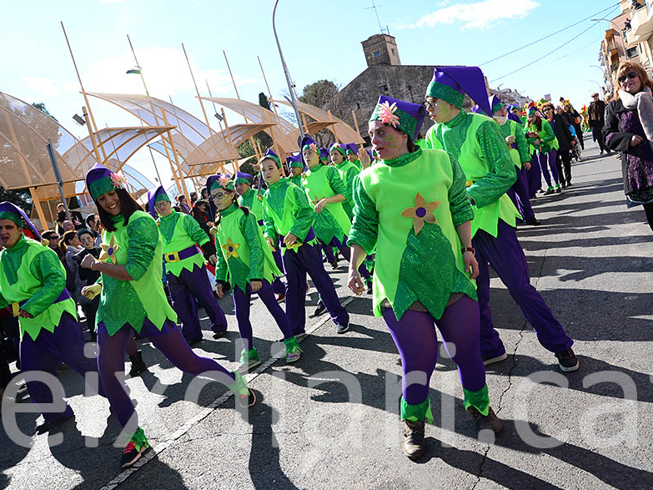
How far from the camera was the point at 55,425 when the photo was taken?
16.7 feet

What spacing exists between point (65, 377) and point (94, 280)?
1756mm

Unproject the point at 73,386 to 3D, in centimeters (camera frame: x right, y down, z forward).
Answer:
(-294, 164, 641)

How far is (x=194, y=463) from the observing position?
3649mm

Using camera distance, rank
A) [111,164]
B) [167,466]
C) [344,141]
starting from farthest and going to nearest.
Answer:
[344,141] → [111,164] → [167,466]

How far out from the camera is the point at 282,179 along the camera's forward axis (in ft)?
19.2

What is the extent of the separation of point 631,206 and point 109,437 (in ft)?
17.5

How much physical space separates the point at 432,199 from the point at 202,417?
8.99 ft

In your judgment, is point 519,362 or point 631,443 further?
point 519,362

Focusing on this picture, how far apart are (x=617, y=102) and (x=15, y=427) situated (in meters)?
6.63

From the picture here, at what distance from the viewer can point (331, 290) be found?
19.4 feet

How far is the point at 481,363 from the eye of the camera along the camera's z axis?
302 cm

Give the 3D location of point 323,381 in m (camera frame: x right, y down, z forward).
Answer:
(-0.03, 1.15, 4.59)

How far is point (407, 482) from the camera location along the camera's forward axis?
9.29ft

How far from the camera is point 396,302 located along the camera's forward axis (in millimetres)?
2854

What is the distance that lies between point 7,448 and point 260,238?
114 inches

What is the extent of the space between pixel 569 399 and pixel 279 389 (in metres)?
2.34

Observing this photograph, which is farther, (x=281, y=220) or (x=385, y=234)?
(x=281, y=220)

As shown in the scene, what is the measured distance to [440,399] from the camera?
3707mm

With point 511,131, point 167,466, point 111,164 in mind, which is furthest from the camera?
point 111,164

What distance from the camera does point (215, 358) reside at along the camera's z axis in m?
6.07

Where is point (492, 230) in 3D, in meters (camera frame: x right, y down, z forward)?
(1.13, -0.10, 3.68)

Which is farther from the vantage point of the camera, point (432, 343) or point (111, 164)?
point (111, 164)
